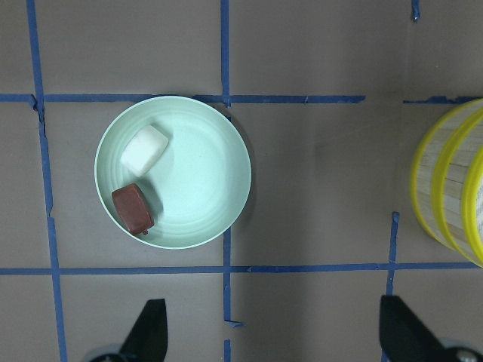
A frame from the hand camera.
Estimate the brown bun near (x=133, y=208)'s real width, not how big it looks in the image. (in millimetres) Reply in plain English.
That'd be about 40 millimeters.
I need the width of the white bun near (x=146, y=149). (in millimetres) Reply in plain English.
Somewhere near 42 millimeters.
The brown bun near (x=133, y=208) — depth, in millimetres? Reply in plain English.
Approximately 455 millimeters.
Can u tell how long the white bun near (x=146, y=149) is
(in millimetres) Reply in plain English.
64 millimeters or so.
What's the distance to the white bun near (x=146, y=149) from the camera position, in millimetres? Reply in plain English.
Its depth is about 453 millimeters.
